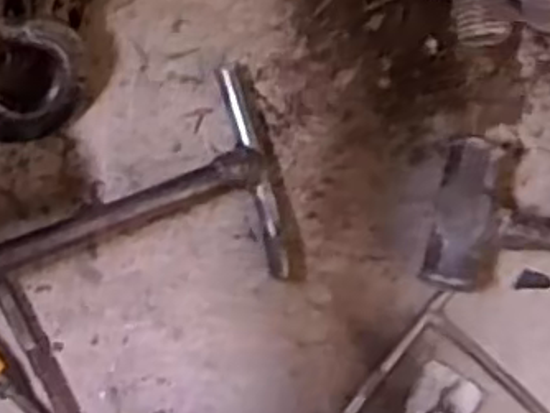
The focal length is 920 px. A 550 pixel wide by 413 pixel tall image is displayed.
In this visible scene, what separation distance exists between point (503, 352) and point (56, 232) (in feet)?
1.148

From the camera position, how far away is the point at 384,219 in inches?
27.66

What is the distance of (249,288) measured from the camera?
683 millimetres

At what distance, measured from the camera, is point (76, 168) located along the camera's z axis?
0.650 metres

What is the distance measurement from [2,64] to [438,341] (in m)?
0.380

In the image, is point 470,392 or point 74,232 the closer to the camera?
point 74,232

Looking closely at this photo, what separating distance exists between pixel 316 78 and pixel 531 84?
0.553 ft

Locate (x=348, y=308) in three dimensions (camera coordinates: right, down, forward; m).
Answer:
(0.053, 0.075, 0.697)

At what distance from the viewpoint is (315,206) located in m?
0.690

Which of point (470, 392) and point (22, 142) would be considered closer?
point (22, 142)

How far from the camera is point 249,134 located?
665 millimetres

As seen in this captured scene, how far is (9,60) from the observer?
622 mm

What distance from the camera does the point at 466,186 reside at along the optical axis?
673 mm

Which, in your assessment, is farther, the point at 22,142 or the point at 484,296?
the point at 484,296

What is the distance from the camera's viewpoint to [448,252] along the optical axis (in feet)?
2.203

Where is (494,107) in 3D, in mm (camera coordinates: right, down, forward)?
(165, -76, 716)

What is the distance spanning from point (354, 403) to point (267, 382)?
0.212ft

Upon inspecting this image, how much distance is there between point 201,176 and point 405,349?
0.200 m

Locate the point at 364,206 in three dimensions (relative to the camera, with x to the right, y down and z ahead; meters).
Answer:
(0.066, -0.001, 0.701)

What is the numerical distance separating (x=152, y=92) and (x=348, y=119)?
0.149 meters

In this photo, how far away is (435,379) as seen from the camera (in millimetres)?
702
